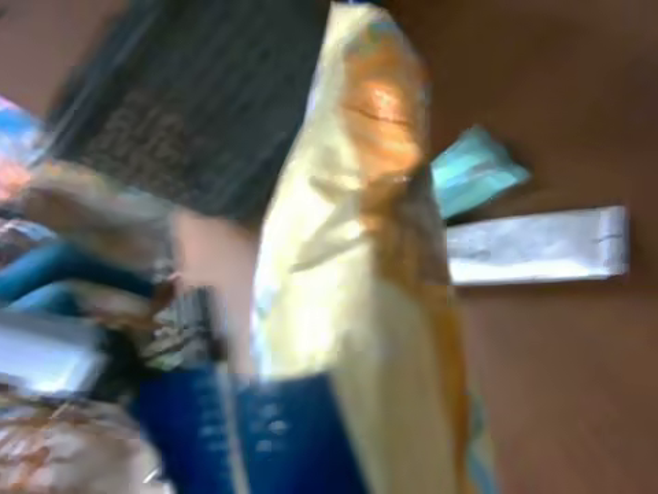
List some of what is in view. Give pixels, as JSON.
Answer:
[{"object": "pouch", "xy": [359, 247]}]

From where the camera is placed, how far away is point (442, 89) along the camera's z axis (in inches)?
21.69

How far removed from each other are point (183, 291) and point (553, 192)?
596 millimetres

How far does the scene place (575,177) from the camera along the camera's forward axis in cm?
38.0

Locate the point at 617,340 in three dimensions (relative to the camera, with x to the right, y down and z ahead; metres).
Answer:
(0.206, 0.067, 0.304)

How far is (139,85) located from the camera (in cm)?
55.4

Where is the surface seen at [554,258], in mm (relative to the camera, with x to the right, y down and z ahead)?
(172, 9, 327)

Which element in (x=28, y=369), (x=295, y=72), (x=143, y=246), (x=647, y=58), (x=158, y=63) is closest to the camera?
(x=647, y=58)

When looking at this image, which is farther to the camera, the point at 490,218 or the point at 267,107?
the point at 267,107

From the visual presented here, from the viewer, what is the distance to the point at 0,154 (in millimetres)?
2313

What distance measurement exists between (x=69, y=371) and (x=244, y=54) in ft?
1.394

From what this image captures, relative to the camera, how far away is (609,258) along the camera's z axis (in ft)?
1.026

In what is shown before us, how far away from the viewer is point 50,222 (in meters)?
2.271

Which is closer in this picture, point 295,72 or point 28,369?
point 28,369

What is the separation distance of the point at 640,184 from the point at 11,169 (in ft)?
9.020

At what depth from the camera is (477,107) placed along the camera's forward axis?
49.5cm

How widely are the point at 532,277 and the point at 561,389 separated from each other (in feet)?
0.281

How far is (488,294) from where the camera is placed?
1.275 feet
